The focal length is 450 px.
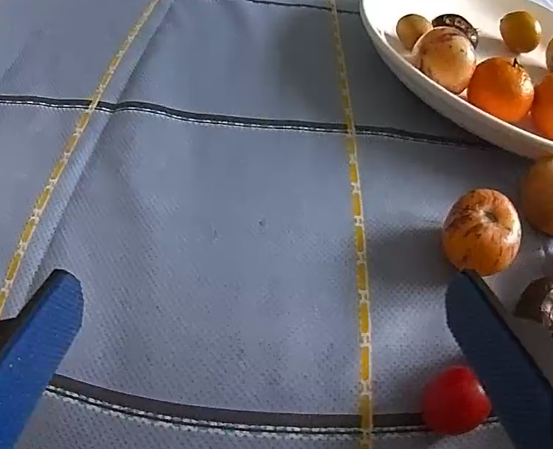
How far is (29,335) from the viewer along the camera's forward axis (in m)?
0.083

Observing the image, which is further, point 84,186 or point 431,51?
point 431,51

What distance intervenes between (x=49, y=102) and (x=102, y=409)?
0.642ft

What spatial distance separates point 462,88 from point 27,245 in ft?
0.871

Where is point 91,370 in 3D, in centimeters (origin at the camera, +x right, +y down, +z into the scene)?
(-7.2, 6.1, 16.2)

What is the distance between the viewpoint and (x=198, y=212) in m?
0.215

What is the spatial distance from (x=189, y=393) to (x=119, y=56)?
0.237 m

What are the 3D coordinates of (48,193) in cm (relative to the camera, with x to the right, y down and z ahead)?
(-11.9, -1.3, 21.2)

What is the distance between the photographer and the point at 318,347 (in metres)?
0.179

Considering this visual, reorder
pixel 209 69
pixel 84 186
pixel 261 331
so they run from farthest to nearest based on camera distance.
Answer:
1. pixel 209 69
2. pixel 84 186
3. pixel 261 331

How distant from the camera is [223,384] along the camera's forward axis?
166mm

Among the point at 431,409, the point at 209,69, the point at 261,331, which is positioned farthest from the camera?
the point at 209,69

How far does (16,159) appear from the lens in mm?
223

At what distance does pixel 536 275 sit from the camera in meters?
0.206

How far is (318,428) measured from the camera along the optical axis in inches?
6.23

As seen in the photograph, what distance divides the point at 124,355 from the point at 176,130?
0.134 metres

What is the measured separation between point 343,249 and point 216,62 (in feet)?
0.546

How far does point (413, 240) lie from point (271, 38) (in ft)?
0.641

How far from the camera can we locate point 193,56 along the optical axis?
0.966 feet

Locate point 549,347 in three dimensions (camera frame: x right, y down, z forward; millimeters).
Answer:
(55, 27, 76)

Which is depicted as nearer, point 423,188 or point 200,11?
point 423,188

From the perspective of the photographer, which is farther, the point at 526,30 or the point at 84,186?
the point at 526,30

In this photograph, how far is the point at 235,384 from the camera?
0.166m
